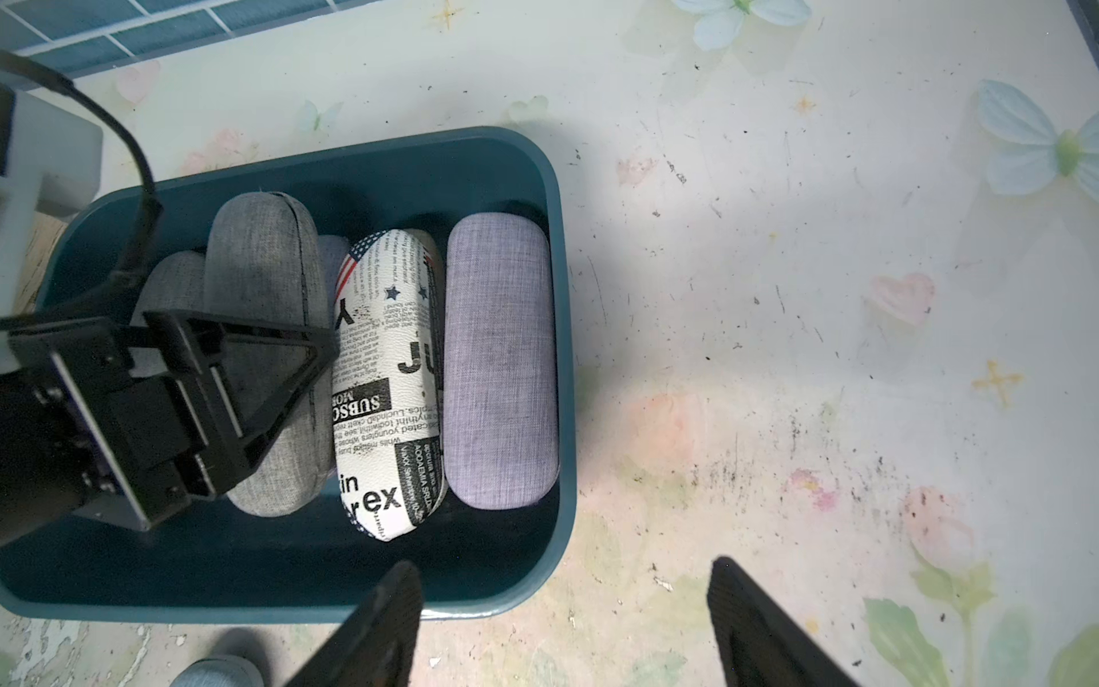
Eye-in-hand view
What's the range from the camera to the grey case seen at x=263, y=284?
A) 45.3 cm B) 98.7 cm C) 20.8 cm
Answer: C) 20.8 cm
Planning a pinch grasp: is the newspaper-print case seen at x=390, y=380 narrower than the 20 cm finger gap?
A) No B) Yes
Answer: B) Yes
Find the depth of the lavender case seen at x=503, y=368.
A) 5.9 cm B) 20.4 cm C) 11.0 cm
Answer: B) 20.4 cm
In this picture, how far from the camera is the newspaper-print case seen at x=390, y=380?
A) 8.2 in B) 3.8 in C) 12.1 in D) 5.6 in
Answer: A) 8.2 in
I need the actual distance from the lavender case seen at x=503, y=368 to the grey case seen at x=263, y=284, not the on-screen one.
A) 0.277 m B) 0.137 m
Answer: B) 0.137 m
